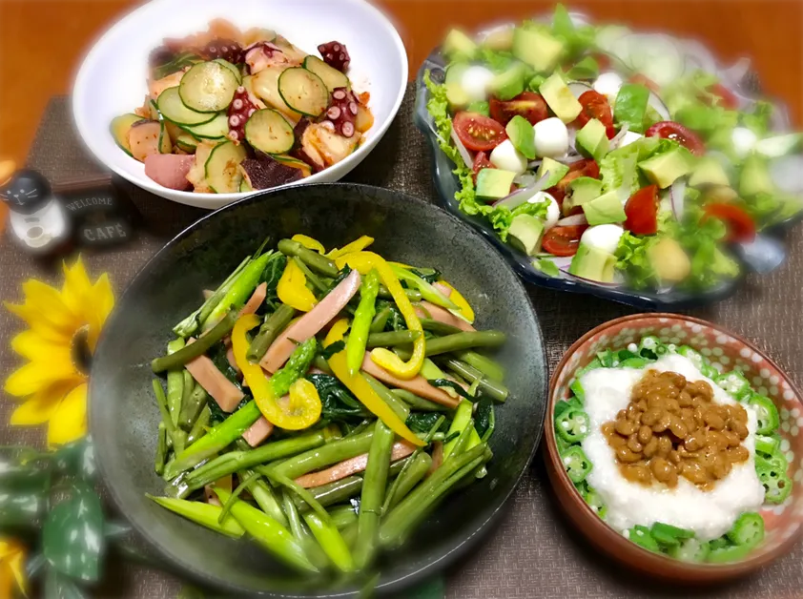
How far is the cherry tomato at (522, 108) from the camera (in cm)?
42.2
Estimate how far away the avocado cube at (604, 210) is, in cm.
38.2
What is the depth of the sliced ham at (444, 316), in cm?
33.2
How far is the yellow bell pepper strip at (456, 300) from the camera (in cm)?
34.5
